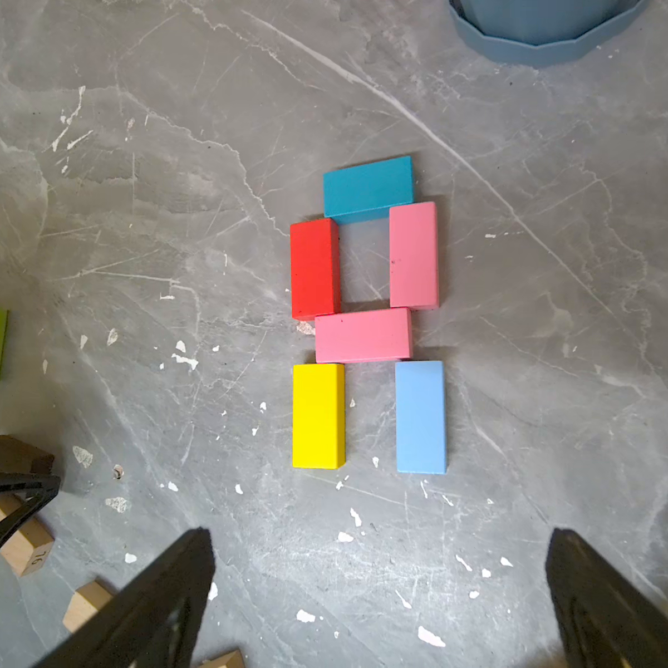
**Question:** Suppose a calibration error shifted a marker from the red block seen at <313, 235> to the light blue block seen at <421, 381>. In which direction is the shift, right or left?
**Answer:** right

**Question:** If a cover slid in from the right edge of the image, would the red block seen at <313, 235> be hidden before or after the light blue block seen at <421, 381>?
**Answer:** after

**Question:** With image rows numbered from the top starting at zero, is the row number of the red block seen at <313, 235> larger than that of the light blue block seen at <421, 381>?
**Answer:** no

